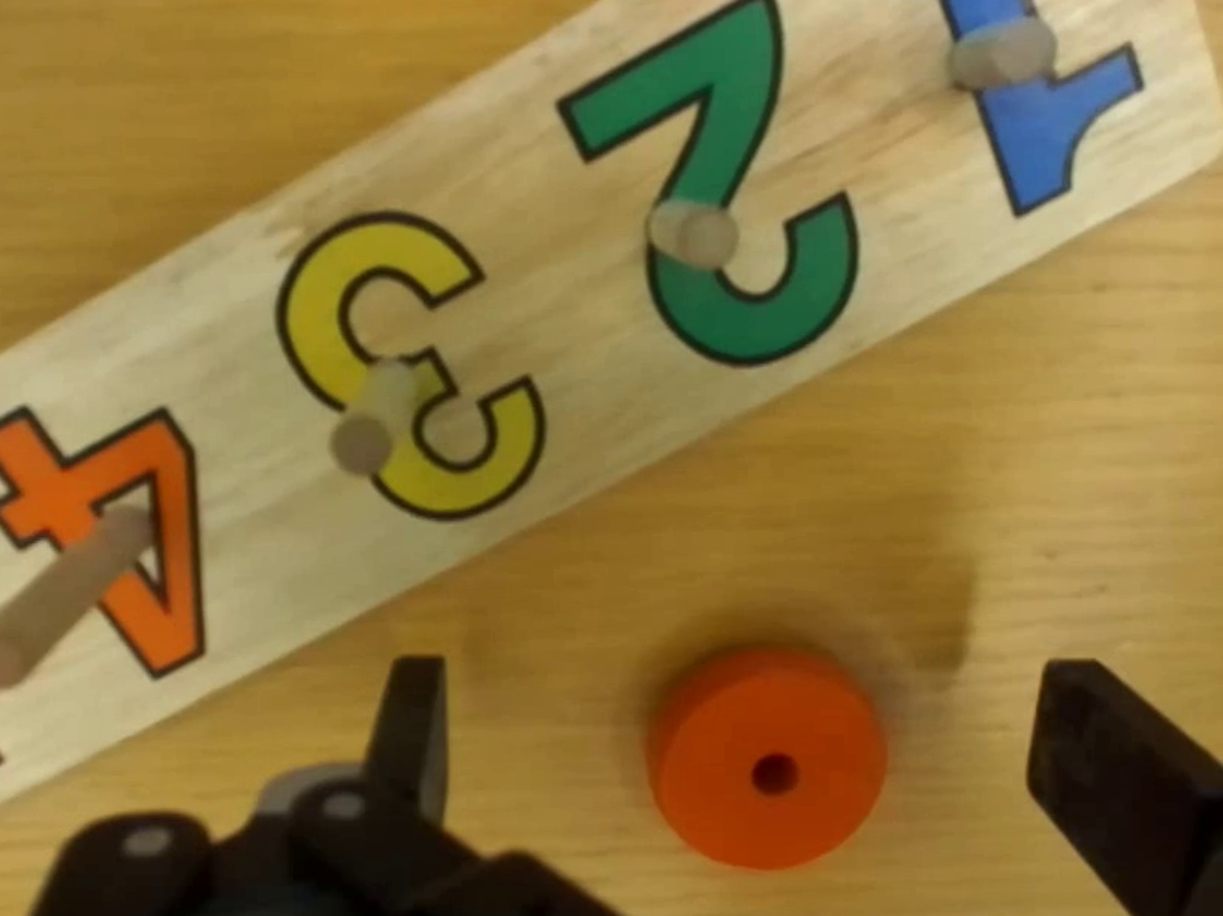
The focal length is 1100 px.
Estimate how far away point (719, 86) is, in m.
0.13
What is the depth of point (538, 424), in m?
0.14
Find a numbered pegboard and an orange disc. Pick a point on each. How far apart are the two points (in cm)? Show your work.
Numbered pegboard: at (503, 322), depth ≈ 14.0 cm
Orange disc: at (767, 731), depth ≈ 16.6 cm
Offset across the image ≈ 6.9 cm
Depth offset = 16.6 − 14.0 = 2.6 cm
Total distance = √(offset across the image² + depth offset²) = √(6.9² + 2.6²) = 7.4 cm
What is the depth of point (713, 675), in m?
0.17
